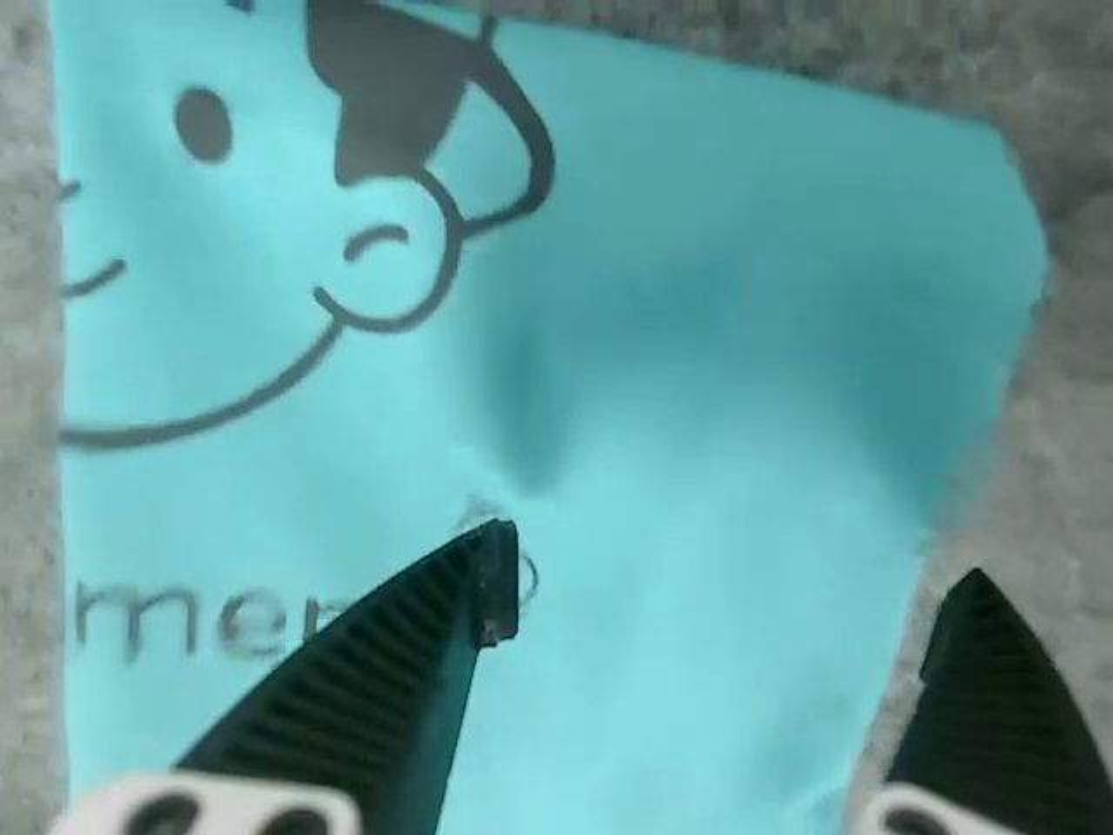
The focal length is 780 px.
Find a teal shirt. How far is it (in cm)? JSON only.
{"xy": [696, 350], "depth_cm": 14.2}
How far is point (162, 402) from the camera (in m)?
0.15
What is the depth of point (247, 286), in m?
0.14
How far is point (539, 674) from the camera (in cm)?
16.8
